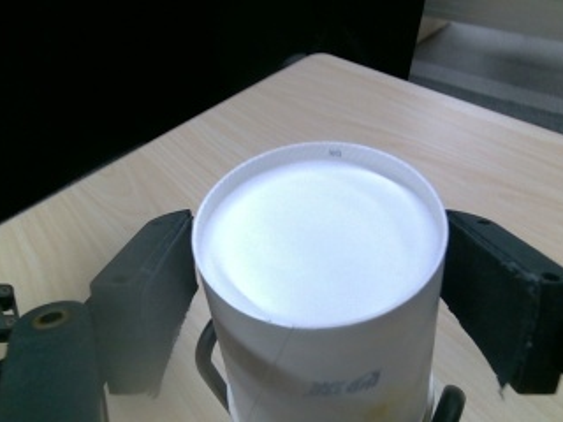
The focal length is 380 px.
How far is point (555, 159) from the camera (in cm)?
35.4
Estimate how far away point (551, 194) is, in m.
0.325
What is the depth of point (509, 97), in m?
1.540
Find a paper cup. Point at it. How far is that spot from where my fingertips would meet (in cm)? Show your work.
Where the fingertips would meet: pixel (312, 232), depth ≈ 11.2 cm
Paper cup: pixel (321, 229), depth ≈ 7.8 cm
Forward = object depth - fingertip depth = 7.8 - 11.2 = -3.4 cm
Right of the fingertips ≈ -0.1 cm
Down from the fingertips ≈ -0.3 cm
Distance = √(forward² + right² + down²) = √((-3.4)² + (-0.1)² + (-0.3)²) = 3.4 cm
